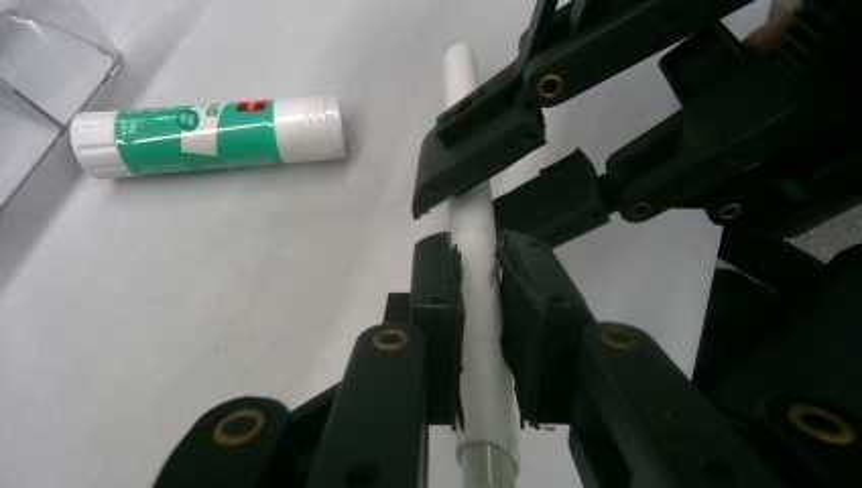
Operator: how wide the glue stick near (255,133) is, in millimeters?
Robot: Roughly 24 millimeters.
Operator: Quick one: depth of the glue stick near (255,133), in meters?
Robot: Maybe 0.17 meters.
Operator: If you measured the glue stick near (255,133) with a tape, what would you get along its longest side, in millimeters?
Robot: It's 95 millimeters long.
